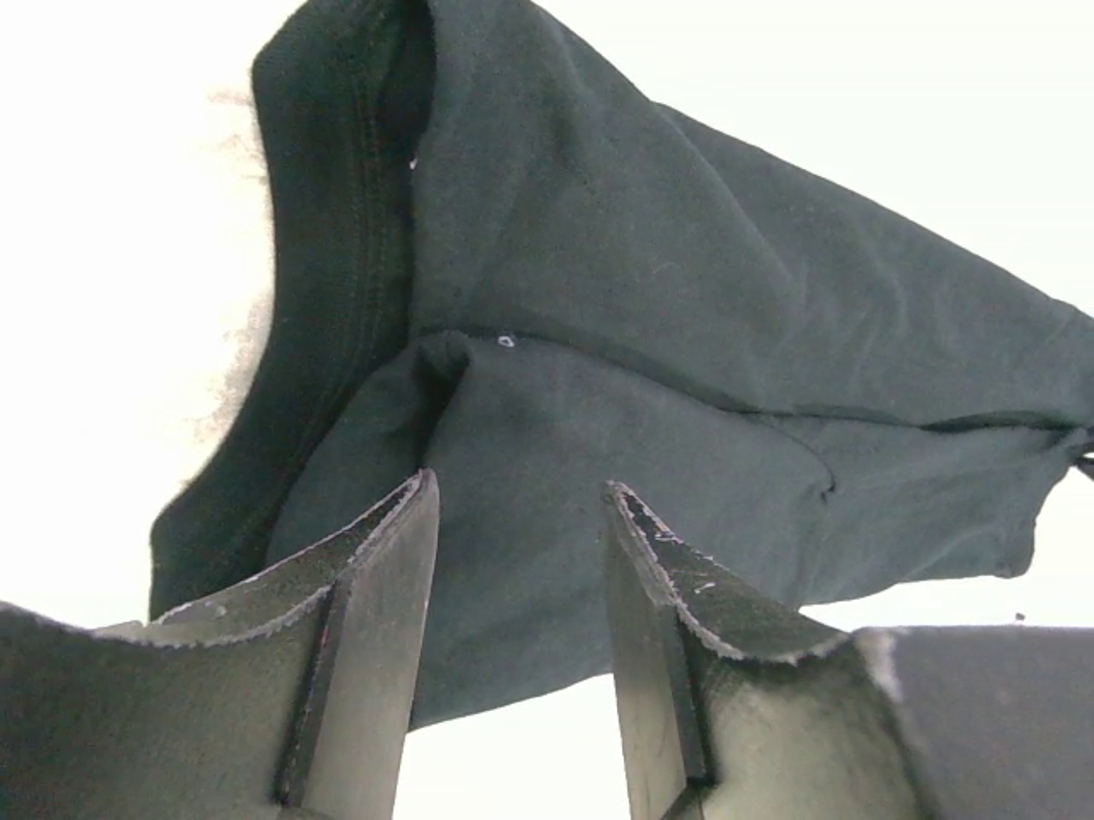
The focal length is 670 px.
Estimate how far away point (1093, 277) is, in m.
0.476
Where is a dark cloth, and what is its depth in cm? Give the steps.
Location: (599, 291)
Edges: (472, 713), (725, 136)
Size in the image = √((725 − 472)² + (713 − 136)²) = 630 px
True size ≈ 21.9 cm
Depth = focal length × true size / size in the image = 670 × 21.9 / 630 = 23.3 cm
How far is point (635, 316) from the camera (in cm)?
22.9
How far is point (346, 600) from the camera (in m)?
0.083
